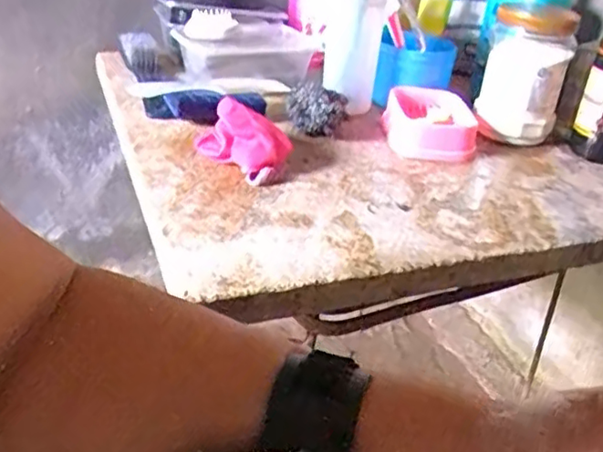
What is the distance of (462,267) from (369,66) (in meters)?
0.396

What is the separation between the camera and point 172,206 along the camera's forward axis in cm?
54.9

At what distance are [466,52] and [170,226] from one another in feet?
2.062

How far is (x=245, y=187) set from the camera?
0.591 metres

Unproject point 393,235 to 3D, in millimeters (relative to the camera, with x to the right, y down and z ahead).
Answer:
(79, 8, 542)

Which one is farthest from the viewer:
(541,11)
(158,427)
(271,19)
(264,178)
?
(271,19)

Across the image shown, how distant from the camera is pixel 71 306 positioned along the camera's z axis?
0.276m

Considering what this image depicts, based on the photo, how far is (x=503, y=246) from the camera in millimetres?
538

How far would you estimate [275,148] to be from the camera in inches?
24.52

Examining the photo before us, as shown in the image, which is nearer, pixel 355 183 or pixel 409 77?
pixel 355 183

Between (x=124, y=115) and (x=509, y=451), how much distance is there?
60.3cm

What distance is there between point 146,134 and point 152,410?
0.461 metres

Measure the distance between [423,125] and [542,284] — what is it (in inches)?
16.33

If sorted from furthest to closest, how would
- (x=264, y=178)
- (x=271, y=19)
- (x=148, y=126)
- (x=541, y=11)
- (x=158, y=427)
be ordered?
1. (x=271, y=19)
2. (x=541, y=11)
3. (x=148, y=126)
4. (x=264, y=178)
5. (x=158, y=427)

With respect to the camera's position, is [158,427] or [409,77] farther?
[409,77]

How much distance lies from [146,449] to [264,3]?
2.715 ft

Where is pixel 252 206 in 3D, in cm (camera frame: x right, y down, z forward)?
(-4.3, -1.7, 55.7)

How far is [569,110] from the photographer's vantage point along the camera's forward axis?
78.4cm

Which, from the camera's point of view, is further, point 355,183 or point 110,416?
point 355,183

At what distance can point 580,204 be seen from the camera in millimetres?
633

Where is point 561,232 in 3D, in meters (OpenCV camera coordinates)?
(0.235, 0.006, 0.559)

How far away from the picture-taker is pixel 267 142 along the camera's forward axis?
0.616m

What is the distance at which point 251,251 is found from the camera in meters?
0.497
